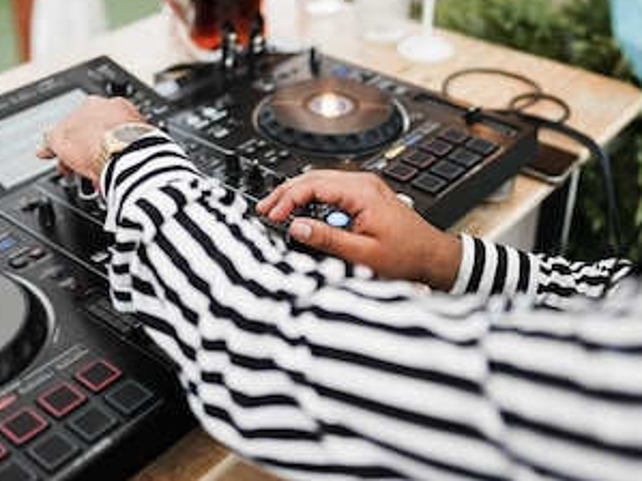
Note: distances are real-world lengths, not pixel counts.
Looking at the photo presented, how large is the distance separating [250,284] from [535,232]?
886 mm

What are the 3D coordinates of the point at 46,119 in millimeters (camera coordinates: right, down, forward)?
(-315, -139, 1020)

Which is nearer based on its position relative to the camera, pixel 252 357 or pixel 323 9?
pixel 252 357

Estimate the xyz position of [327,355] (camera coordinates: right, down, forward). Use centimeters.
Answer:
(0, 7, 57)

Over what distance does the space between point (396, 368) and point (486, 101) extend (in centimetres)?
79

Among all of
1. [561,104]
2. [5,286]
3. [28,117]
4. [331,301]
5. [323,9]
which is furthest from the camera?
[323,9]

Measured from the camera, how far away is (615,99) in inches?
51.3

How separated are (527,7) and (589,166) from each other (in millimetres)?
362

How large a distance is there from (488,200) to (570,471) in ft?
2.04

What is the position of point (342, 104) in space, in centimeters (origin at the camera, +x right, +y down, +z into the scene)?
(2, -16, 104)

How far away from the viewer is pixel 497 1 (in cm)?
181

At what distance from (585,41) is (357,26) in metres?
0.50

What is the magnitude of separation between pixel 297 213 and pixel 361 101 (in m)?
0.26

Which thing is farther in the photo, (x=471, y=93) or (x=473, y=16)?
(x=473, y=16)

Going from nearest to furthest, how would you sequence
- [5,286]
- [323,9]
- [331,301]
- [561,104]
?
[331,301] → [5,286] → [561,104] → [323,9]

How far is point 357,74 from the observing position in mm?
1156

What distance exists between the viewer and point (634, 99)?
1313 mm

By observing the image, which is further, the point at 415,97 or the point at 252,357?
the point at 415,97

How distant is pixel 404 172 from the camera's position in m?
0.95

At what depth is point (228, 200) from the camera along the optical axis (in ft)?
2.41

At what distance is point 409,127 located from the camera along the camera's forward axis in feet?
3.40

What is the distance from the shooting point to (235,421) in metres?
0.61

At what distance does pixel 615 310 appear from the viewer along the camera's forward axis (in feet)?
1.70
